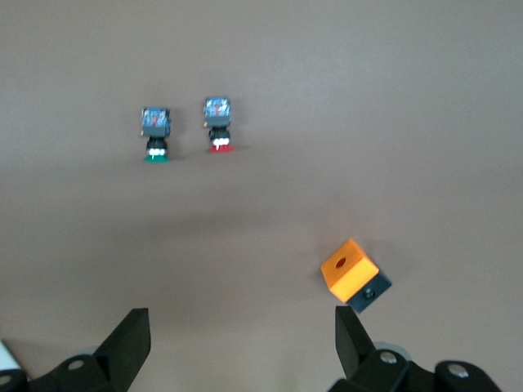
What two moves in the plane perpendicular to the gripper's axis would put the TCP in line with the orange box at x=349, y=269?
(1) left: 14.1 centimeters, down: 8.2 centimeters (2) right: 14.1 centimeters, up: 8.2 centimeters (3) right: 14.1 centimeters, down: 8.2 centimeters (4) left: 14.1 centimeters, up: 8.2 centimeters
3

